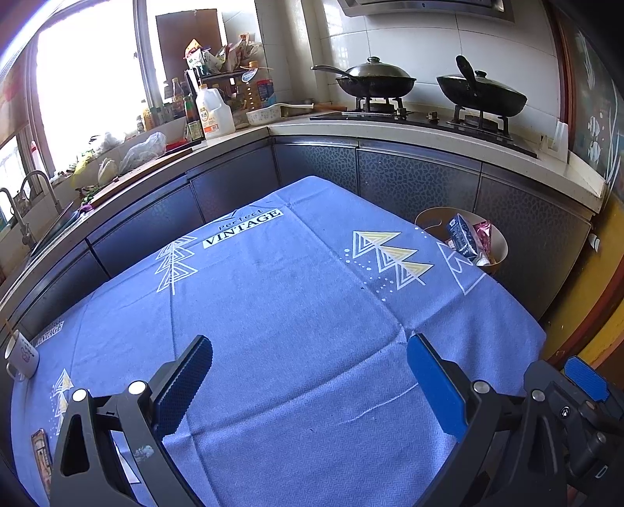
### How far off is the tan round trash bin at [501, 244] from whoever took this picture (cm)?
It's roughly 38.2 cm from the lens.

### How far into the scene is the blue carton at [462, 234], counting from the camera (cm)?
It's roughly 38.7 cm from the lens.

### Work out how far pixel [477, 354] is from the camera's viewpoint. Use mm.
Depth: 206 mm.

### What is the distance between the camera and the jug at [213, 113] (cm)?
It's about 78.0 cm away.

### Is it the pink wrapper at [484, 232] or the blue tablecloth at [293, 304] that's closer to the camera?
It looks like the blue tablecloth is nearer.

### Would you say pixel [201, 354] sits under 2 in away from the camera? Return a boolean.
false

